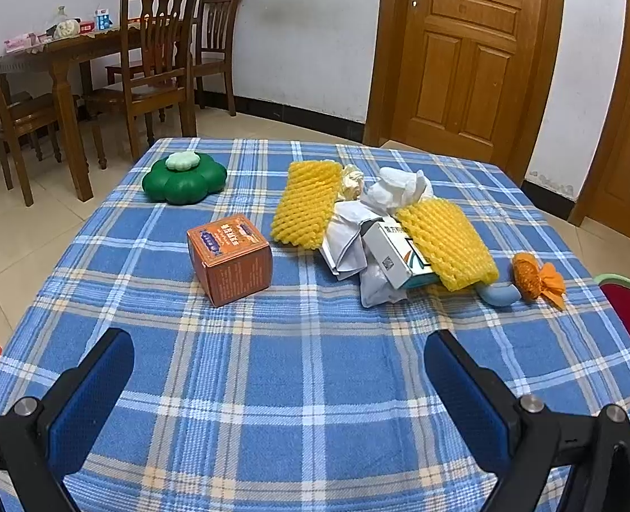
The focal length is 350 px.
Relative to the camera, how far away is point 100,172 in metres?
1.519

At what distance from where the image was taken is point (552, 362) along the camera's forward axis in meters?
0.223

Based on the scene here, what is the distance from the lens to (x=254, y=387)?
201mm

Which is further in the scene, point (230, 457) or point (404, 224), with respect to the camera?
point (404, 224)

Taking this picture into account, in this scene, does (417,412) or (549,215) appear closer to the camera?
(417,412)

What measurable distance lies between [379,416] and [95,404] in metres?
0.165

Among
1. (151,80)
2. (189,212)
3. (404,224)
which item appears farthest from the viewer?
(151,80)

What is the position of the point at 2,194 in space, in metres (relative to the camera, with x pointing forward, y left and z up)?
(1.281, 1.682, 0.301)

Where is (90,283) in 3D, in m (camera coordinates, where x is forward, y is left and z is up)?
(0.243, 0.185, -0.026)

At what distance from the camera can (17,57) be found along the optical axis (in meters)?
0.975

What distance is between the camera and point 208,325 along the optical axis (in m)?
0.233

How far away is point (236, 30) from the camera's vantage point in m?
1.946

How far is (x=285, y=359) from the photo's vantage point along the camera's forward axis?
22.0 centimetres

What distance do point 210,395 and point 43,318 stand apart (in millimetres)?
152

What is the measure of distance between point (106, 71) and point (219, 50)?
0.971 metres

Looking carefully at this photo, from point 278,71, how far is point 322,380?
2.216m

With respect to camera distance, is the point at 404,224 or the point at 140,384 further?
the point at 404,224

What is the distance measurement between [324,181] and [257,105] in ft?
7.213

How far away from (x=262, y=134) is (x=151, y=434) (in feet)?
6.745

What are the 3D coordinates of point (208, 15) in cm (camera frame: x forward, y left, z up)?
(190.2, 70.6, 167.2)

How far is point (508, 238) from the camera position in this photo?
35.2cm

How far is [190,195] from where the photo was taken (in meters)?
0.338

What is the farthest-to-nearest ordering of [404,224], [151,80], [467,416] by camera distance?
[151,80] → [404,224] → [467,416]
